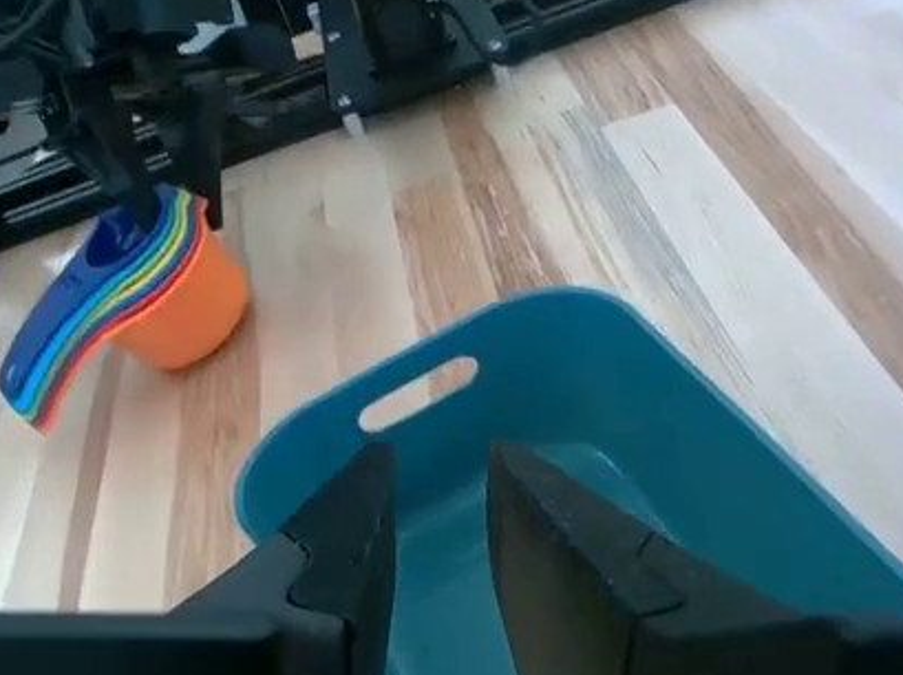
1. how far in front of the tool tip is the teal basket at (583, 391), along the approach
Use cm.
14.8 centimeters
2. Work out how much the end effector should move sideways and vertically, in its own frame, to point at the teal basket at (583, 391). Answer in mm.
66 millimeters to the right, 52 millimeters down
